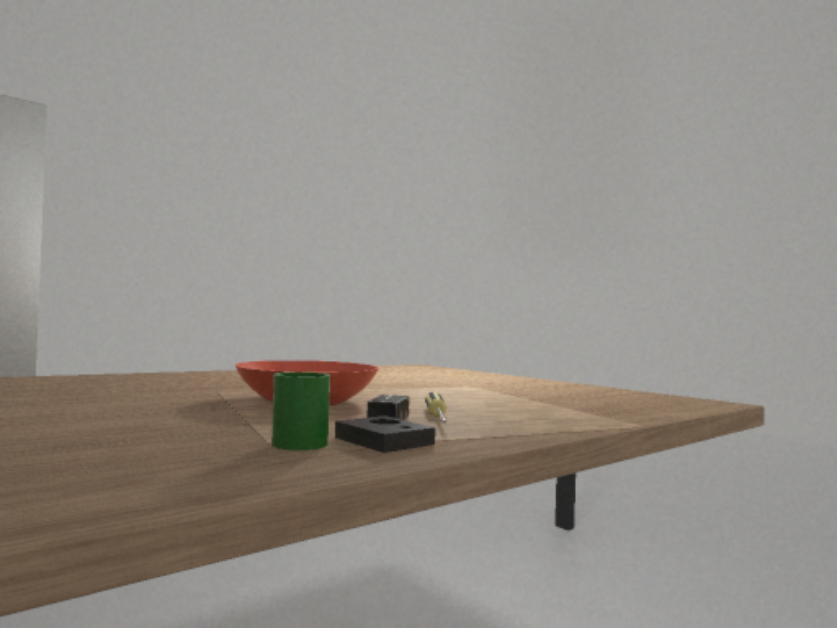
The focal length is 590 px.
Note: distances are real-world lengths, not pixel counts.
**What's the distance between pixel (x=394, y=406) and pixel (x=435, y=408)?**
0.072 metres

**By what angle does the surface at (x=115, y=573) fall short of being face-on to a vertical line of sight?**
90 degrees

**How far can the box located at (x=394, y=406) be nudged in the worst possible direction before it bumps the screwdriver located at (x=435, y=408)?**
0.021 metres

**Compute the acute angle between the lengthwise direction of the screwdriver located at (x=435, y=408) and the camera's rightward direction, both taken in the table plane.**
87 degrees

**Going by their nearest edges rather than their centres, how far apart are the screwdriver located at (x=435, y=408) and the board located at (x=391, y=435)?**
0.043 metres

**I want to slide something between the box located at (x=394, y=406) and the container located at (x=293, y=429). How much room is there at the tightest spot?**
0.089 metres

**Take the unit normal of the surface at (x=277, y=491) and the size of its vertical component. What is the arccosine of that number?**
2 degrees

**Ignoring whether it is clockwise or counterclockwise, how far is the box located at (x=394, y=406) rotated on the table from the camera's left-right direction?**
80 degrees

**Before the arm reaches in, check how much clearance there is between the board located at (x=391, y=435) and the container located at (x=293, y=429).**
0.016 metres

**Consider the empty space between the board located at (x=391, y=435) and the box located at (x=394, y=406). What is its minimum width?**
0.030 metres

